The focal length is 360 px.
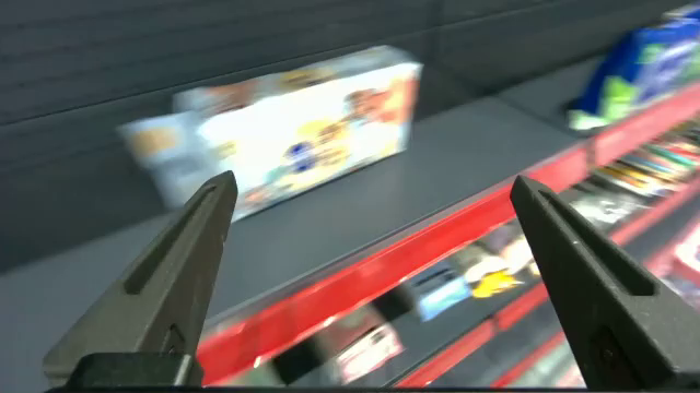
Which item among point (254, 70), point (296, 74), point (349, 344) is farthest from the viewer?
point (349, 344)

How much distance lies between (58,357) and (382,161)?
1.183 ft

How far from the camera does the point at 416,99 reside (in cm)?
51.8

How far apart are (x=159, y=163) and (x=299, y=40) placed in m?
0.275

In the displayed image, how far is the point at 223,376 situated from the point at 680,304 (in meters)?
0.288

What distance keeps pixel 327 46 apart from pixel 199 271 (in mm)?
492

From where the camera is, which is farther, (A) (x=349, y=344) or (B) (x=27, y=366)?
(A) (x=349, y=344)

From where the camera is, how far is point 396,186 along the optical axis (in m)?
0.373

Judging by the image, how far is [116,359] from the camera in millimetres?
65

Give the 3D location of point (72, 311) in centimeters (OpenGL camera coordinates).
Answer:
(-21.7, -8.4, -27.9)

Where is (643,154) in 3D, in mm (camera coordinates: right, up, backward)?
(838, 143, -1031)

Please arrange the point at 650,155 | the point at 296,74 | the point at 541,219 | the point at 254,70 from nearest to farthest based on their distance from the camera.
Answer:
1. the point at 541,219
2. the point at 296,74
3. the point at 254,70
4. the point at 650,155

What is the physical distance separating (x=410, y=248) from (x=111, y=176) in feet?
1.101

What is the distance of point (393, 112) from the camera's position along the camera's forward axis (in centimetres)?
36.3

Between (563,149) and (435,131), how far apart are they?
148 mm

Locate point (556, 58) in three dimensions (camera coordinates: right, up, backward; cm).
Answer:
(36.1, 25.8, -63.2)

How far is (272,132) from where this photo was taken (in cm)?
30.2

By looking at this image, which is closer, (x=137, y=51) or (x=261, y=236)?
(x=261, y=236)

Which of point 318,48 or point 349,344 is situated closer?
point 318,48

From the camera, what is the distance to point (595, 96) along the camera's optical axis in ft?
1.468

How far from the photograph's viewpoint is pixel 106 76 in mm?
406

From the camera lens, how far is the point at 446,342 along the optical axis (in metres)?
0.689

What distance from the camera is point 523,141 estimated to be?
0.435m
